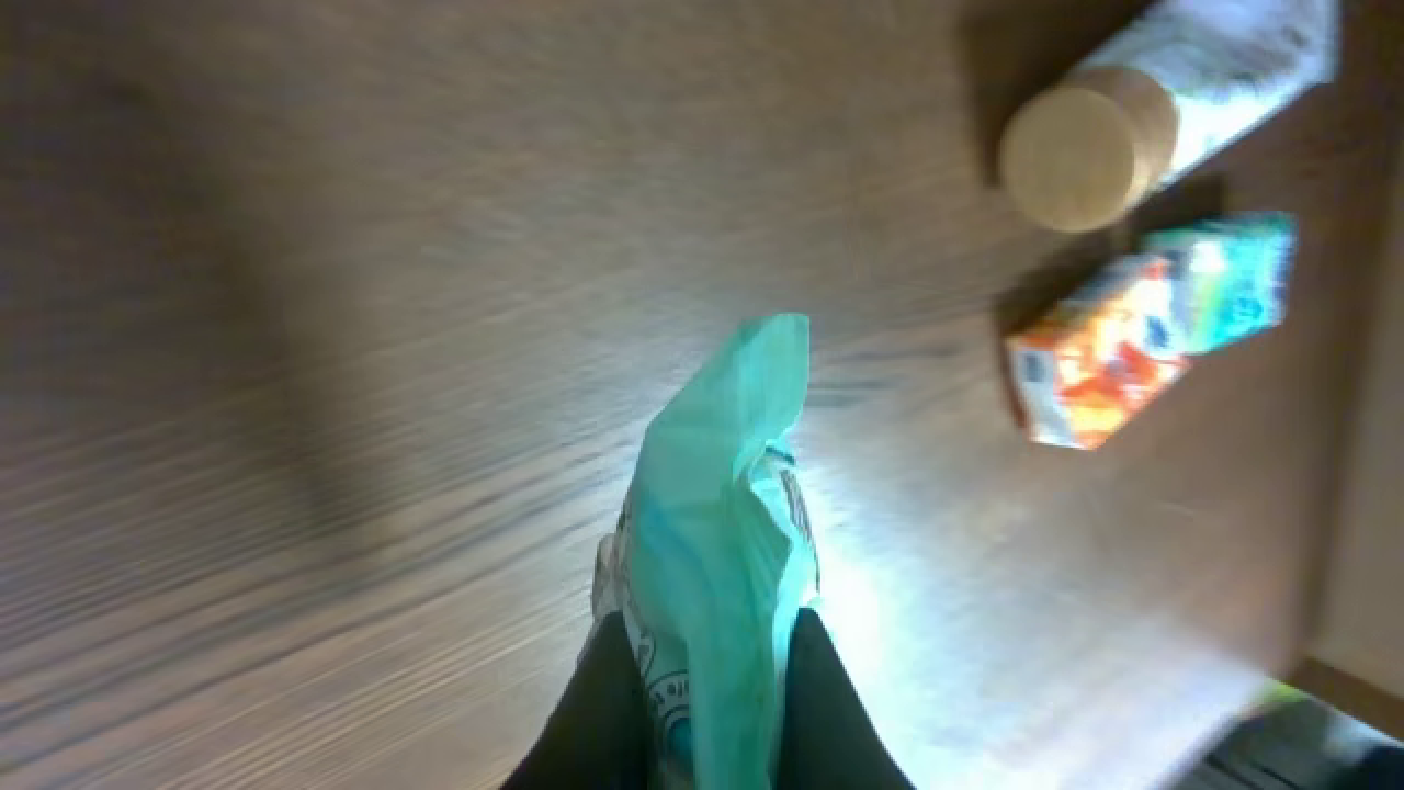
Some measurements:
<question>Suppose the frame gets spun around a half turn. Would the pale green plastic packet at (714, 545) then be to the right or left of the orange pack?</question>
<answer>right</answer>
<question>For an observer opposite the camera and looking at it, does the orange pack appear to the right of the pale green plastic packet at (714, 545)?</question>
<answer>no</answer>
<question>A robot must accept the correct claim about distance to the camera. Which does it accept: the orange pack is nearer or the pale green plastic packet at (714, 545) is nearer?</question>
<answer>the pale green plastic packet is nearer</answer>
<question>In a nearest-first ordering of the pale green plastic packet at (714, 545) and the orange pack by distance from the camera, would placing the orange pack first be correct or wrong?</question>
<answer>wrong</answer>
